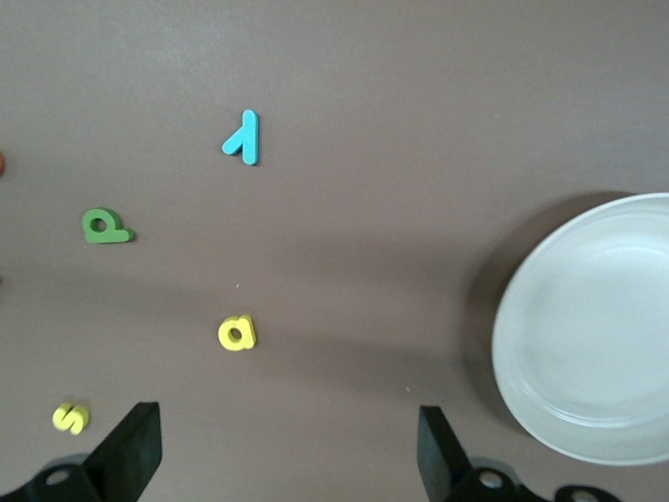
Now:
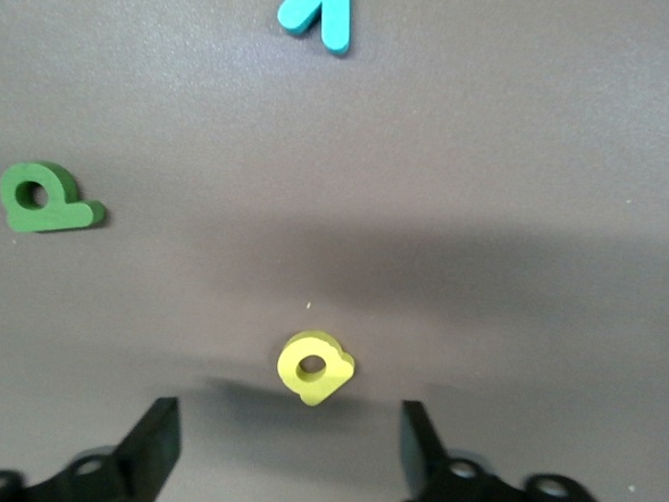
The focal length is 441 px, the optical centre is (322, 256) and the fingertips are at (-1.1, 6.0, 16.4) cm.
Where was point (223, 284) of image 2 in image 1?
[193, 273]
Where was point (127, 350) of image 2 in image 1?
[141, 307]
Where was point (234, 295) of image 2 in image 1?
[199, 280]
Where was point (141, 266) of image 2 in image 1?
[151, 263]
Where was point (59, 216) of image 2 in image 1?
[111, 236]
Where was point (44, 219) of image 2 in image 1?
[103, 237]
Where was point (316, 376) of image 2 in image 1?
[237, 340]
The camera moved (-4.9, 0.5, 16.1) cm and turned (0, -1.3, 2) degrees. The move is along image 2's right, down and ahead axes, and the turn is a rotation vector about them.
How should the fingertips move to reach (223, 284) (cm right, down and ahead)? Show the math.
Same point in image 1: (193, 273)
Lens distortion: small, but the parallax is too slight for a reliable depth
Depth by eye ≈ 16.5 cm
Right of the camera = (x - centre x) * depth / focal length = (223 - 322) * 16.5 / 441 = -3.7 cm
Down from the camera = (y - centre y) * depth / focal length = (284 - 256) * 16.5 / 441 = 1.0 cm
From the fingertips = (right, down, depth) - fingertips = (-3.7, 1.0, 16.5) - (-1.1, 6.0, 16.4) = (-2.6, -5.0, 0.1) cm
Would closing now pinch that exact spot? no
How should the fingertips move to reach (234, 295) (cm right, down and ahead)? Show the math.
Same point in image 1: (199, 280)
Lens distortion: small
Without the rotation = (199, 280) rotated by (0, 1.3, -2) degrees = (211, 284)
Disparity in x = 211 - 234 = -23 px
Pixels from centre = 211 - 322 = -111 px
Depth = (focal length * move right - pixels from centre * move ahead) / disparity = (441 * (-4.9) - (-111) * 16.1) / (-23) = (-2160.9 - (-1787.1)) / (-23) = -373.8 / (-23) = 16.3 cm
Right of the camera = (x - centre x) * depth / focal length = (234 - 322) * 16.3 / 441 = -3.3 cm
Down from the camera = (y - centre y) * depth / focal length = (295 - 256) * 16.3 / 441 = 1.4 cm
From the fingertips = (right, down, depth) - fingertips = (-3.3, 1.4, 16.3) - (-1.1, 6.0, 16.4) = (-2.2, -4.6, -0.1) cm
Would closing now pinch that exact spot? no
